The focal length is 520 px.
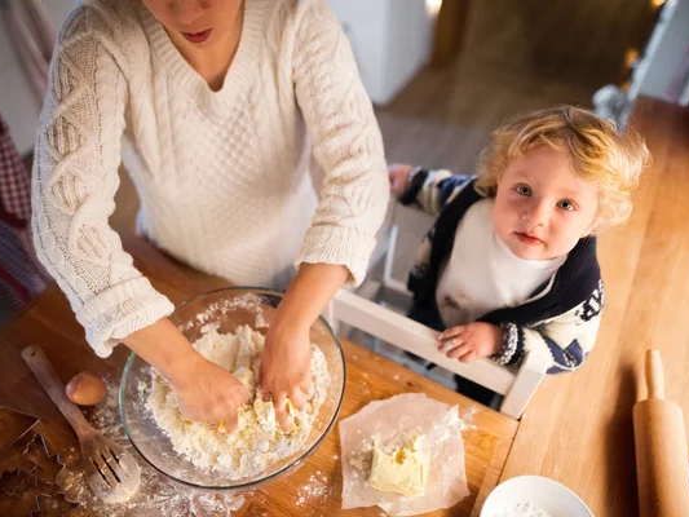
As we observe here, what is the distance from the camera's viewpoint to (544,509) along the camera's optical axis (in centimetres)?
69

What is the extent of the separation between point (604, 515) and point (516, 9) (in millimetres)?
3110

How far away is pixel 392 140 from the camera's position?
2.51 metres

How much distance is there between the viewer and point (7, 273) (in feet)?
4.47

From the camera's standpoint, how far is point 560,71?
2.75 m

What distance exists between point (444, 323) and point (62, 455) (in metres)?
0.72

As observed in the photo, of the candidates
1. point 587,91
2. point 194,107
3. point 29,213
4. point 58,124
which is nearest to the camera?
point 58,124

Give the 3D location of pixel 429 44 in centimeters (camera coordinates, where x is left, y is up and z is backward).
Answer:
(-47, 118, -287)

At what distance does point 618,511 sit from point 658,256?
54cm

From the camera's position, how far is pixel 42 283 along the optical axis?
1418mm

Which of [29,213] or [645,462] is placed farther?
[29,213]

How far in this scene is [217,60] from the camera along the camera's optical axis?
2.56 ft

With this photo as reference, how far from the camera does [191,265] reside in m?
1.00

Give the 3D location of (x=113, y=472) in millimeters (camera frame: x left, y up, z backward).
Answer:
(319, -295, -718)

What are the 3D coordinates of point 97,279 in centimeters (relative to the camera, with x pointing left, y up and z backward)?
(31, -3, -66)

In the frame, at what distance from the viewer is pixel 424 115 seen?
8.64 ft

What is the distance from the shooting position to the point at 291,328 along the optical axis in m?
0.73

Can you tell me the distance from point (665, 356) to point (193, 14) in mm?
919

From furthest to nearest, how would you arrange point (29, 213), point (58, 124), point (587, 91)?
point (587, 91) → point (29, 213) → point (58, 124)

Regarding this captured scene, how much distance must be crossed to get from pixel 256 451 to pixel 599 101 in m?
1.86

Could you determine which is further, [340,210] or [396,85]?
[396,85]

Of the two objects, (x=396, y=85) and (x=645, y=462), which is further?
(x=396, y=85)

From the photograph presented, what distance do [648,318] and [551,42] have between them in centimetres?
246
